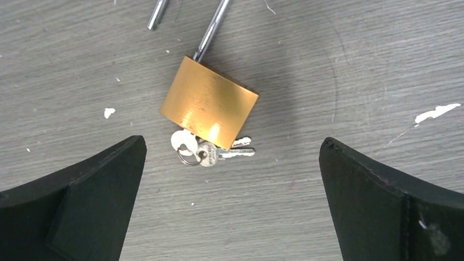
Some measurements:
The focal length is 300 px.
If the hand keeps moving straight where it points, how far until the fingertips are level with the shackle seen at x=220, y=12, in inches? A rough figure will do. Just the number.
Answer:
4
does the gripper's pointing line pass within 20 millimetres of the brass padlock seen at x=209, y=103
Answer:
no
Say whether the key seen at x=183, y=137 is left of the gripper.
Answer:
yes
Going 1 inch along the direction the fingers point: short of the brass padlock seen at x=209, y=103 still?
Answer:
yes
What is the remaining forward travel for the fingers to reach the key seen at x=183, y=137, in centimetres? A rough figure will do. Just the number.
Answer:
4
